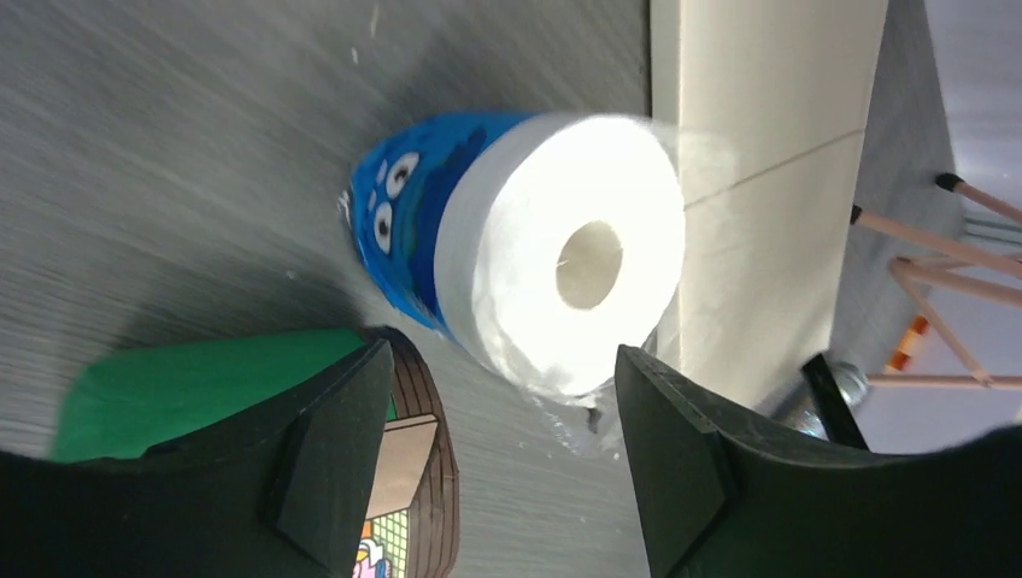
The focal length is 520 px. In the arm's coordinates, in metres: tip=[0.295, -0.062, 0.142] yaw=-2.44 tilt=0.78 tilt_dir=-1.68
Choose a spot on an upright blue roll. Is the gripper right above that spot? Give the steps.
Upright blue roll: pixel (481, 241)
Spot straight below the gripper: (340, 248)
Gap right in the picture ≈ 0.016 m
Gap up in the picture ≈ 0.023 m
Picture right, in the arm's axes = (cos(yaw), sin(yaw)) = (cos(-2.44), sin(-2.44)) = (-0.764, -0.645)
Picture up, in the arm's axes = (-sin(yaw), cos(yaw)) = (0.645, -0.764)
Move = gap right × picture right + gap up × picture up = 0.016 × (-0.764, -0.645) + 0.023 × (0.645, -0.764) = (0.003, -0.028) m
Goal = tip + move = (0.295, -0.062) + (0.003, -0.028) = (0.298, -0.090) m
Distance to move = √(0.003² + (-0.028)²) = 0.028 m
Lined up (within 0.02 m)? 0.028 ≥ 0.02, so no
